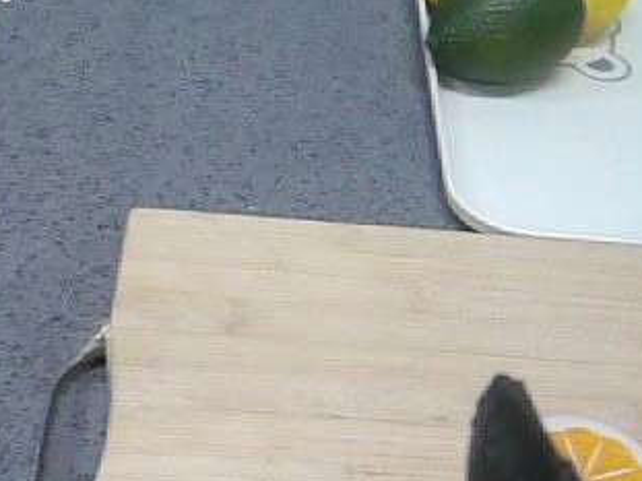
Question: What distance separates pixel (52, 385) from the camera? Report lengths in inches. Round it.
Answer: 15 in

Question: What distance separates pixel (149, 302) from the camera? Report lengths in inches. Round it.
Answer: 15 in

Question: What distance separates pixel (399, 453) from the camera? Report lengths in inches. Round it.
Answer: 14 in

Question: What distance separates pixel (624, 397) from the camera? Report lengths in inches. Round it.
Answer: 15 in

